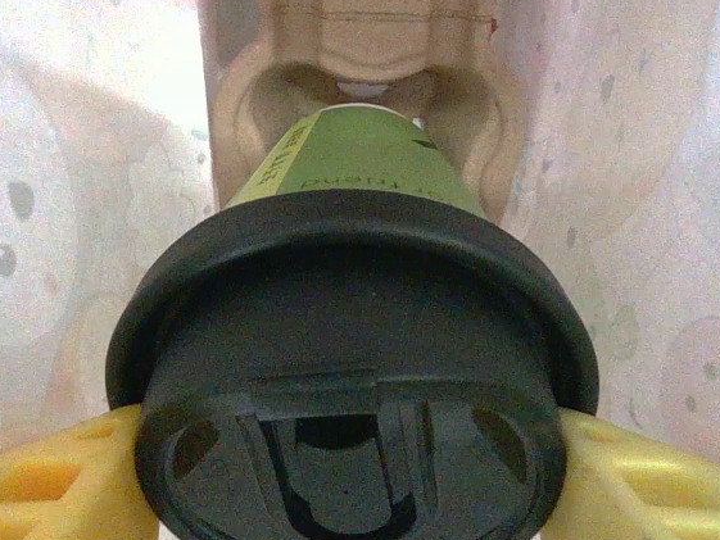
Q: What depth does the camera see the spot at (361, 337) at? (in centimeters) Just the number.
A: 6.6
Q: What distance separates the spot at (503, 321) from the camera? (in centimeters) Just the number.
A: 7.4
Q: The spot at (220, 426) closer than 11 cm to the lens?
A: Yes
